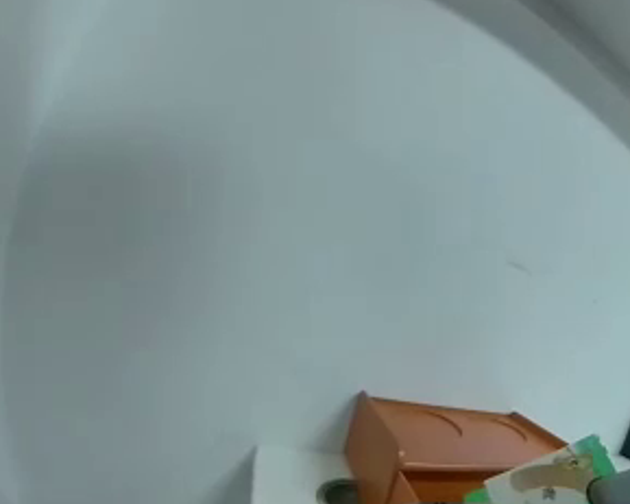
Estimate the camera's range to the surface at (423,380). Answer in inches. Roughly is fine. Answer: Around 15 inches
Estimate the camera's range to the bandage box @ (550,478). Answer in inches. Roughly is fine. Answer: Around 6 inches
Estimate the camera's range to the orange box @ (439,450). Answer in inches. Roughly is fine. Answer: Around 12 inches
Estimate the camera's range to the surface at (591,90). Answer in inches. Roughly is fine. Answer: Around 17 inches
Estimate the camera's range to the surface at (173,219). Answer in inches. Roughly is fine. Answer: Around 15 inches
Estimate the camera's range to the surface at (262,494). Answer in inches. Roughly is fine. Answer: Around 13 inches
